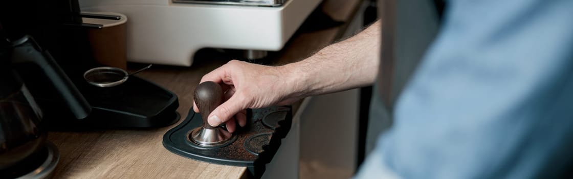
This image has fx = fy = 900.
How much further from the lens than the black handle located at x=52, y=73 is the beige container located at x=109, y=39? Tell me briefly.
Answer:
Around 0.9 ft, I think.
Give me the range from the camera to the black machine base located at x=118, y=107. Answer in a sentence.
Answer:
The depth is 4.2 ft.
How much distance separates the camera from the coffee tamper located at x=205, y=107? Answer in a sentence.
Answer:
I'd estimate 4.0 ft.
Please compare point x=53, y=132 and point x=155, y=32 and say which is nearer to the camera. Answer in a sentence.
Answer:
Point x=53, y=132 is closer to the camera.
